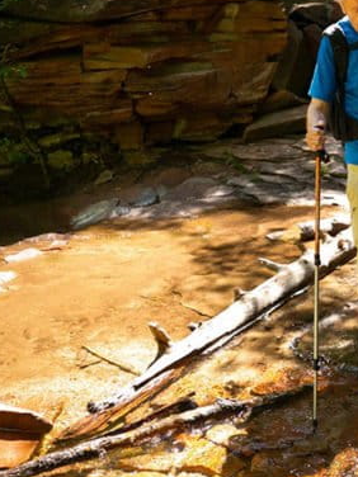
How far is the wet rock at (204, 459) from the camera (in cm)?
336.1
